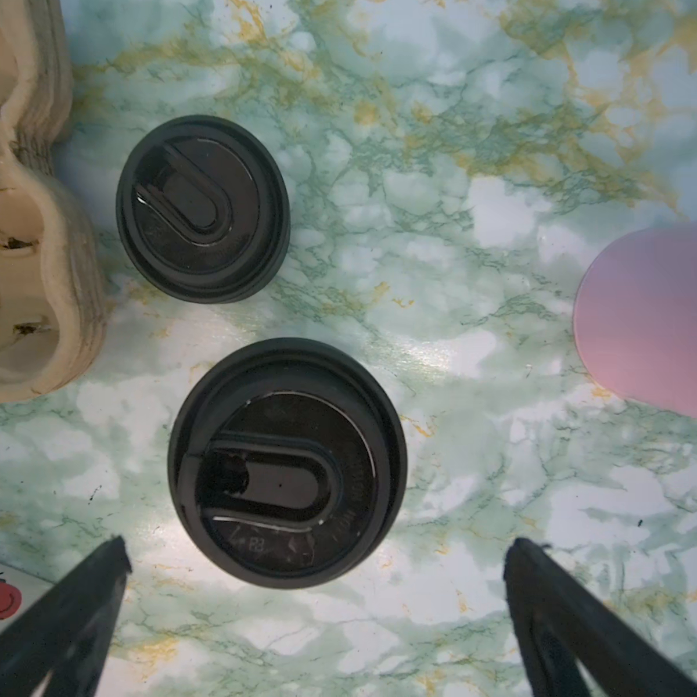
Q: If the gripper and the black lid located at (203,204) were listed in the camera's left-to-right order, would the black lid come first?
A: Yes.
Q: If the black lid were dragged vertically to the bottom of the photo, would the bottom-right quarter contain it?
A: No.
